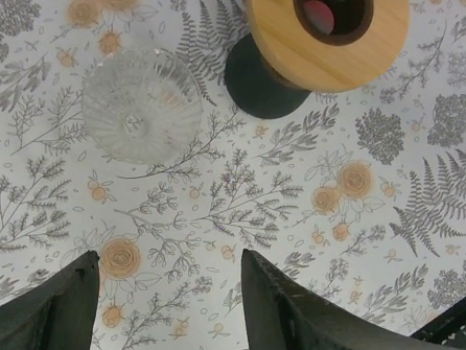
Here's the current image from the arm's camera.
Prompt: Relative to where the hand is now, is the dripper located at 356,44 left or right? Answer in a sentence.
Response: To reach the dripper located at 356,44, the hand has to go right.

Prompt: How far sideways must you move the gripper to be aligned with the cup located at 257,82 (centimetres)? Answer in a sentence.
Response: The TCP must translate sideways to align with the cup located at 257,82, by 7.8 centimetres right.

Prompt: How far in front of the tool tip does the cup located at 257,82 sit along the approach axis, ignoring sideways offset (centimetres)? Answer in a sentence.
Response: The forward distance from the fingertips along the tool axis to the cup located at 257,82 is 24.4 centimetres.

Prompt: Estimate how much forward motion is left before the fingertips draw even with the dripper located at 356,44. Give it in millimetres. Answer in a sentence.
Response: To be level with the dripper located at 356,44, the gripper must still advance 188 millimetres.

